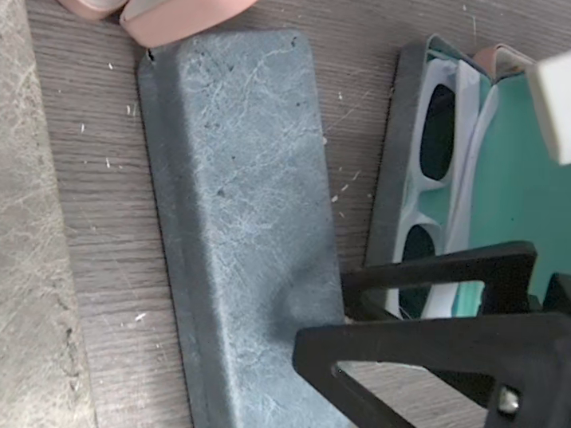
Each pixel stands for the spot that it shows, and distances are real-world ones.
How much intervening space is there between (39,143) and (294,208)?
10.5 centimetres

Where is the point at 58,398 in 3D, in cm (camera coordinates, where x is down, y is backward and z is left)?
(5.1, -14.5, 6.5)

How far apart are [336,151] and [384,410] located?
0.133 metres

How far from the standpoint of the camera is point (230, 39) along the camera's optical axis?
19.4cm

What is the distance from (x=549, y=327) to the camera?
0.165m

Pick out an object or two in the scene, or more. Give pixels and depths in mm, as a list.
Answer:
- open teal case (509, 184): 332 mm

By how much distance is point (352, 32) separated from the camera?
11.64 inches

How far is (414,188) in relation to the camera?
1.009ft

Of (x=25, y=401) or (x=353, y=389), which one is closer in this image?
(x=25, y=401)

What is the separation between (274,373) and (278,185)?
0.217 ft

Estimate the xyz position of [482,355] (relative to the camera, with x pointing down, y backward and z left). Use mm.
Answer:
(37, -171, -51)

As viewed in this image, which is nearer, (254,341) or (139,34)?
(139,34)

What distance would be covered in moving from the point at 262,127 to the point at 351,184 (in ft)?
0.329

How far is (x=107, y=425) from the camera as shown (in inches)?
7.69

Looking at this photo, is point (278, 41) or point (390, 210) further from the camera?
point (390, 210)

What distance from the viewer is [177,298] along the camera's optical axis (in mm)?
205

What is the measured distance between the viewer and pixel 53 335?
14.3 centimetres

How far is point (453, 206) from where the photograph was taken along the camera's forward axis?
324mm
